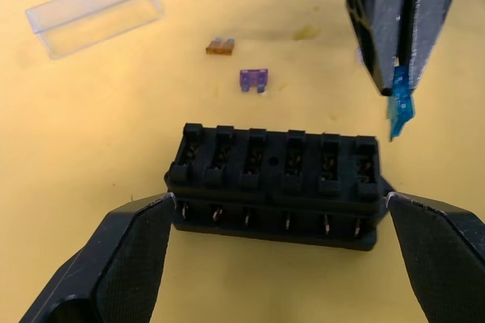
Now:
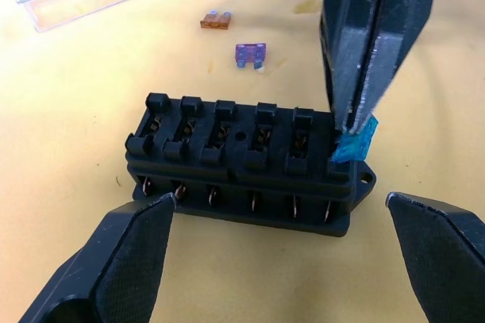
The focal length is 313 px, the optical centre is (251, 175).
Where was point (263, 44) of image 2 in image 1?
[266, 70]
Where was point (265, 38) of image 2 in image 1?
[267, 64]
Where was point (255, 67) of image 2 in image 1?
[259, 91]
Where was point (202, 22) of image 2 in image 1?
[207, 49]
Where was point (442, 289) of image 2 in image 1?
on the gripper
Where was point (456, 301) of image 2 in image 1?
on the gripper
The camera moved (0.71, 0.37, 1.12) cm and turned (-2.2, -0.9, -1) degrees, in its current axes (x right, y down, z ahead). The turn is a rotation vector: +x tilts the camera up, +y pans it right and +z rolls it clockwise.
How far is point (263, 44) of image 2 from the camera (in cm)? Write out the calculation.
Match in image 1: (266, 70)
Lens distortion: small
Corrected for the turn = (266, 70) rotated by (2.2, 0.9, 1) degrees = (273, 57)
Parallax in y = 57 - 44 = 13 px
Pixels from centre = 57 - 175 = -118 px
Depth = (focal length * move down - pixels from centre * move ahead) / parallax = (313 * 0.37 - (-118) * 1.12) / 13 = (115.81 - (-132.16)) / 13 = 247.97 / 13 = 19.1 cm
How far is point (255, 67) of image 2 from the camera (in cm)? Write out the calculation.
Match in image 1: (259, 91)
Lens distortion: small
Corrected for the turn = (259, 91) rotated by (2.2, 0.9, 1) degrees = (266, 78)
Parallax in x = 266 - 255 = 11 px
Pixels from centre = 266 - 251 = 15 px
Depth = (focal length * move right - pixels from centre * move ahead) / parallax = (313 * 0.71 - 15 * 1.12) / 11 = (222.23 - 16.8) / 11 = 205.43 / 11 = 18.7 cm
